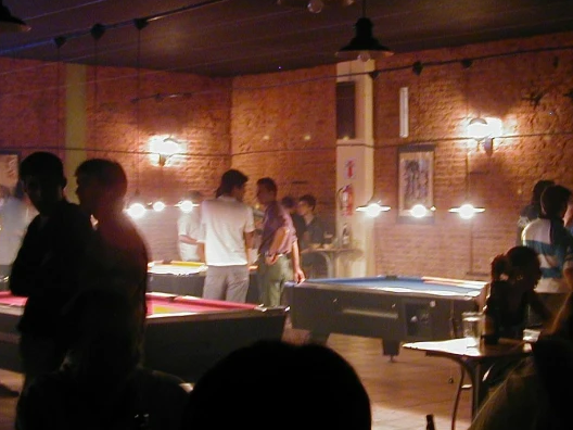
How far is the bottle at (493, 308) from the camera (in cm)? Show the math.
Opposite edges: (493, 280), (490, 344)
Physical span ≈ 32.7 cm
Span in pixels = √((493 − 490)² + (344 − 280)²) = 64 px
Focal length ≈ 1040 px
Depth = focal length × physical span / span in pixels = 1040 × 32.7 / 64 = 531.4 cm
